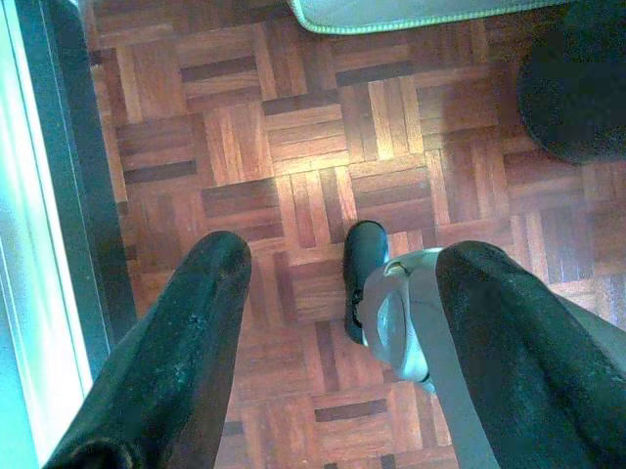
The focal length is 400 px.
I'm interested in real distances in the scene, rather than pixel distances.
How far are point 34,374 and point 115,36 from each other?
1.681 feet

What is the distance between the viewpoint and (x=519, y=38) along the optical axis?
61.4 cm

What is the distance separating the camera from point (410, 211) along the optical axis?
2.076 feet

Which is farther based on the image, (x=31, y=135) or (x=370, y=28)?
(x=370, y=28)

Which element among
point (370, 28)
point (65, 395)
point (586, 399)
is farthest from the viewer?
point (370, 28)

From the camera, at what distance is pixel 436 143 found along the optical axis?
62.9 centimetres

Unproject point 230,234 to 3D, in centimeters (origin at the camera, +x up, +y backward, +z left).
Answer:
(0.0, -9.7, 2.1)

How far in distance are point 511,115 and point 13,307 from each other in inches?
29.95

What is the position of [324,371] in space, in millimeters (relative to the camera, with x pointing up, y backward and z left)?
(-226, -659, -14)

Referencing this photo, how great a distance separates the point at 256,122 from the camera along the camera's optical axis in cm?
62.5

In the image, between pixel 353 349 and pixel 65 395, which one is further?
pixel 353 349

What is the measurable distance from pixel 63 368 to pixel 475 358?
588 millimetres

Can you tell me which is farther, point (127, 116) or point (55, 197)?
point (127, 116)

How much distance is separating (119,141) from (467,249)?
0.669 metres

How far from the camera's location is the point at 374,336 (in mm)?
345

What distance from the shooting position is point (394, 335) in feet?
1.011

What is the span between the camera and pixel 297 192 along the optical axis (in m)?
0.630

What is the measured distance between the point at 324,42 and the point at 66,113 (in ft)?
1.293

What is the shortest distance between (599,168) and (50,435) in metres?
0.891

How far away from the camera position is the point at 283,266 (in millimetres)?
637

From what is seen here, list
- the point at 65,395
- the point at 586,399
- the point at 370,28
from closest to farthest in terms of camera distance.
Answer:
the point at 586,399
the point at 65,395
the point at 370,28

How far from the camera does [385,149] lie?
628 millimetres

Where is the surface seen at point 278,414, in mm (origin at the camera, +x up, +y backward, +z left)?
(-301, -666, 63)
